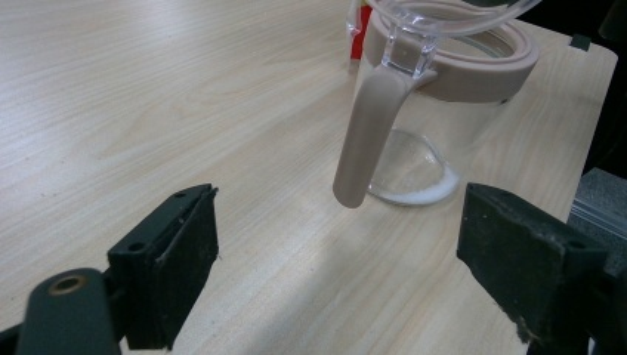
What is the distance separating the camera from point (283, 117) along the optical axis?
0.24 m

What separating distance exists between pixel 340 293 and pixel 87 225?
13.0 centimetres

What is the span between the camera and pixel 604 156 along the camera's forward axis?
100.0 cm

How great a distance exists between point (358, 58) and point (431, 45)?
0.654 ft

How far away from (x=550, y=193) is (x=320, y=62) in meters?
0.22

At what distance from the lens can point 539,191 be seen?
0.21 meters

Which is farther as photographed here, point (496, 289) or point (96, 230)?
point (96, 230)

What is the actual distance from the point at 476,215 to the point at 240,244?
0.12 meters

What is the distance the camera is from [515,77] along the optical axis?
0.431 ft

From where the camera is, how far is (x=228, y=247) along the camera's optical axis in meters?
0.16

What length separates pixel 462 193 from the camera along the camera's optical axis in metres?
0.21

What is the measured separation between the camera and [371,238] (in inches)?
6.91

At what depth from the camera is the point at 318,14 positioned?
1.311ft

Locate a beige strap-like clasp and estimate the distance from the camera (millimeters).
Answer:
(367, 136), 132 millimeters

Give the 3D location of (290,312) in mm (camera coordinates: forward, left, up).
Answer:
(143, 10, -61)

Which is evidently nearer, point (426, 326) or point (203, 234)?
point (203, 234)

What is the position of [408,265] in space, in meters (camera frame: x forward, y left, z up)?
(0.166, -0.050, -0.046)

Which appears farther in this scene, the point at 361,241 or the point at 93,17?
the point at 93,17
